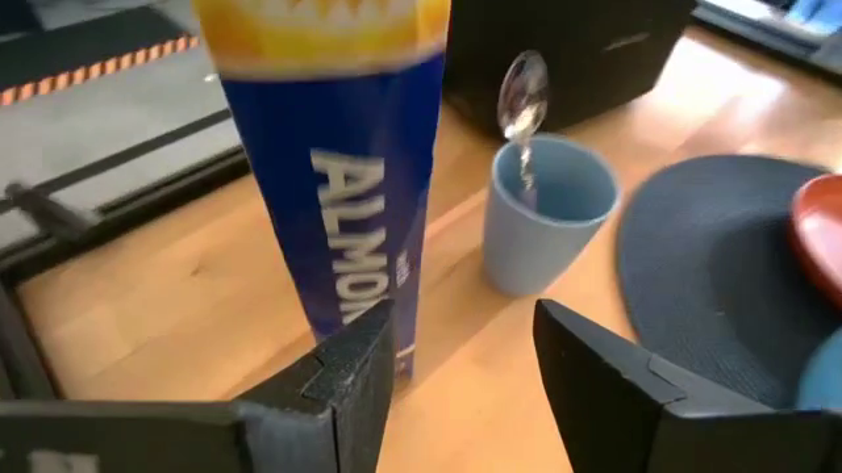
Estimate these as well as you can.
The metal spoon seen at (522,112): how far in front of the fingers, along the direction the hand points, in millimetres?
about 171 mm
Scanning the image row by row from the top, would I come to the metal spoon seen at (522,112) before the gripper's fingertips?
yes
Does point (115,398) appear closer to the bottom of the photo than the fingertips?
yes
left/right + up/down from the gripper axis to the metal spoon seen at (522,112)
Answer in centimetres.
right: 4.8 cm, up: 4.1 cm
